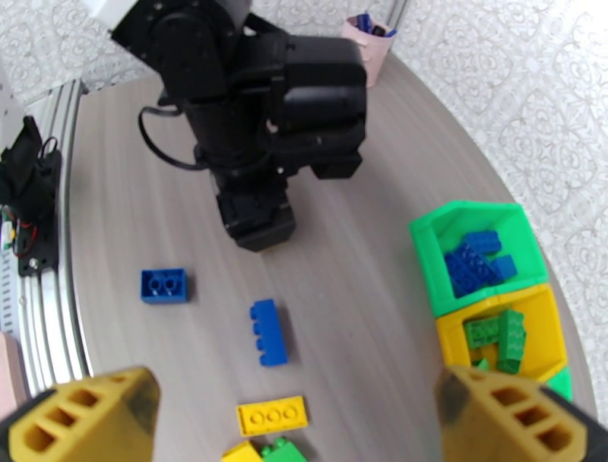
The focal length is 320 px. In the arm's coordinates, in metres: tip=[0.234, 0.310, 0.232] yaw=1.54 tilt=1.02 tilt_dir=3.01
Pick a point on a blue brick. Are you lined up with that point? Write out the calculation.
Blue brick: pixel (267, 326)
Spot straight below the gripper: (265, 398)
Gap right in the picture ≈ -0.002 m
Gap up in the picture ≈ 0.069 m
Picture right, in the arm's axes = (cos(yaw), sin(yaw)) = (cos(1.54), sin(1.54)) = (0.031, 1.000)
Picture up, in the arm's axes = (-sin(yaw), cos(yaw)) = (-1.000, 0.031)
Move = gap right × picture right + gap up × picture up = -0.002 × (0.031, 1.000) + 0.069 × (-1.000, 0.031) = (-0.069, 0.000) m
Target = tip + move = (0.234, 0.310) + (-0.069, 0.000) = (0.165, 0.310) m
Length of the move = √((-0.069)² + 0.000²) = 0.069 m
Lined up (within 0.02 m)? 0.069 ≥ 0.02, so no
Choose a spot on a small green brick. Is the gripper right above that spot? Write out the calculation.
Small green brick: pixel (283, 451)
Spot straight below the gripper: (265, 398)
Gap right in the picture ≈ 0.015 m
Gap up in the picture ≈ -0.053 m
Picture right, in the arm's axes = (cos(yaw), sin(yaw)) = (cos(1.54), sin(1.54)) = (0.031, 1.000)
Picture up, in the arm's axes = (-sin(yaw), cos(yaw)) = (-1.000, 0.031)
Move = gap right × picture right + gap up × picture up = 0.015 × (0.031, 1.000) + (-0.053) × (-1.000, 0.031) = (0.053, 0.013) m
Target = tip + move = (0.234, 0.310) + (0.053, 0.013) = (0.287, 0.323) m
Length of the move = √(0.053² + 0.013²) = 0.055 m
Lined up (within 0.02 m)? 0.055 ≥ 0.02, so no
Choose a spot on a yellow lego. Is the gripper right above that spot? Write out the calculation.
Yellow lego: pixel (281, 414)
Spot straight below the gripper: (265, 398)
Gap right in the picture ≈ 0.014 m
Gap up in the picture ≈ -0.016 m
Picture right, in the arm's axes = (cos(yaw), sin(yaw)) = (cos(1.54), sin(1.54)) = (0.031, 1.000)
Picture up, in the arm's axes = (-sin(yaw), cos(yaw)) = (-1.000, 0.031)
Move = gap right × picture right + gap up × picture up = 0.014 × (0.031, 1.000) + (-0.016) × (-1.000, 0.031) = (0.016, 0.014) m
Target = tip + move = (0.234, 0.310) + (0.016, 0.014) = (0.250, 0.324) m
Length of the move = √(0.016² + 0.014²) = 0.021 m
Lined up (within 0.02 m)? 0.021 ≥ 0.02, so no
